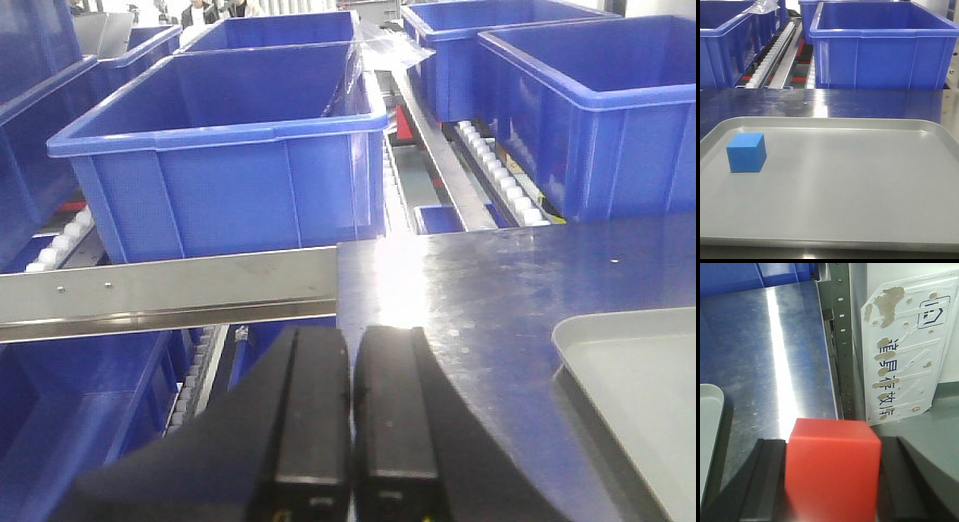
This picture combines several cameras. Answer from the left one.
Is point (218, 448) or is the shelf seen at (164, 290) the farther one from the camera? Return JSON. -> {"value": "shelf seen at (164, 290)"}
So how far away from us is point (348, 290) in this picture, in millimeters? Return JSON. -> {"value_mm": 498}
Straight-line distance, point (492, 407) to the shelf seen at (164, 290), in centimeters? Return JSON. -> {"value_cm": 44.5}
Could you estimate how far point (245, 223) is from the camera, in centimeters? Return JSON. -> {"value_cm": 61.4}
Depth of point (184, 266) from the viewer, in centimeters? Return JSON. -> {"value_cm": 63.8}
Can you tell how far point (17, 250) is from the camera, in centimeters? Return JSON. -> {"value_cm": 68.4}
